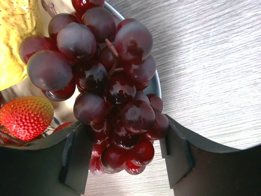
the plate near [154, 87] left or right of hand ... Right
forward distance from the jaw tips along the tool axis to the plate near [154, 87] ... 14 mm
